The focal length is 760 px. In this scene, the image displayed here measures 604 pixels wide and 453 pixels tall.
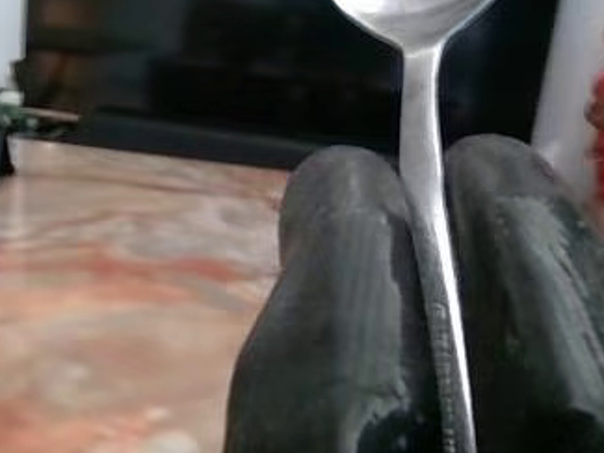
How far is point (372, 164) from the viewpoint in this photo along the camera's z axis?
3.50 inches

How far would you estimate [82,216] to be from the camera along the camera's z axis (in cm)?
70.1

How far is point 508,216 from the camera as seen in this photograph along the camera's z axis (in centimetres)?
7.5

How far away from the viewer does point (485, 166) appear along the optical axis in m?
0.084

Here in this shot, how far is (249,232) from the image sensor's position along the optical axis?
2.307ft

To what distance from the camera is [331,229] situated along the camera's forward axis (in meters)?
0.074

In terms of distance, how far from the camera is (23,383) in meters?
0.421

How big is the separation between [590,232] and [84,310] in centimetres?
47.5

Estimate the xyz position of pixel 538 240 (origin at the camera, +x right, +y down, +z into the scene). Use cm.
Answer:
(2.2, 0.1, 7.0)

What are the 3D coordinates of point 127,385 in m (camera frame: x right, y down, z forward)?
(-0.098, 0.089, 0.430)

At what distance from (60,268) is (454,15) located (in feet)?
1.667

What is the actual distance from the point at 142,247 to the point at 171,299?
106 mm

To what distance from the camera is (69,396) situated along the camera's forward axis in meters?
0.414

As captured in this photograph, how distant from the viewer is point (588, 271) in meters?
0.067

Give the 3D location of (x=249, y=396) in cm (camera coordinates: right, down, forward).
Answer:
(-0.4, 1.4, 6.4)

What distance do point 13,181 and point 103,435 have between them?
1.541ft
